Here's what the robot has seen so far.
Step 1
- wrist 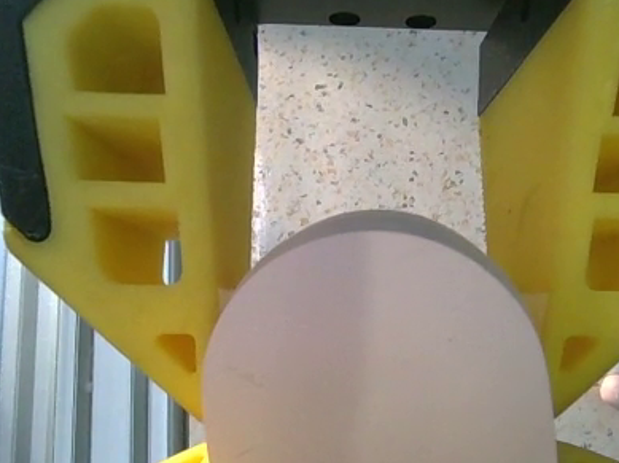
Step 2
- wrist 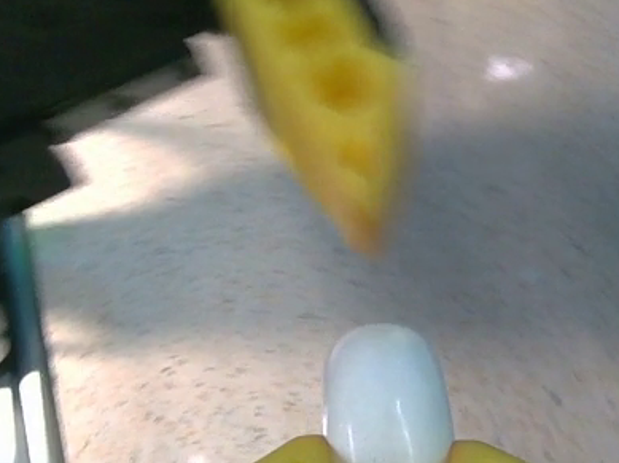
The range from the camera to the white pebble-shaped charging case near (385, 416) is 8.6cm.
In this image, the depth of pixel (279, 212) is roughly 41.9cm.
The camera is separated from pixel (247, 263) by 40.4cm.
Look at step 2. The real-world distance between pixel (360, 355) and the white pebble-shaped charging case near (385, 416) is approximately 1.3cm.
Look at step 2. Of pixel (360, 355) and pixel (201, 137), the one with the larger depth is pixel (201, 137).
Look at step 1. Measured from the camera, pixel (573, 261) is 7.7cm away.
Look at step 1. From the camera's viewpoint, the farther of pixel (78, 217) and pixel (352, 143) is pixel (352, 143).
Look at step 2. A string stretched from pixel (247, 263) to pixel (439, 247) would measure 12.3cm.
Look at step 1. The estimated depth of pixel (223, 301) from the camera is 8.1cm.
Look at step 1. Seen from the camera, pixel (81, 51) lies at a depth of 7.6cm.
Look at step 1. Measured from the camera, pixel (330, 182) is 30.1cm away.
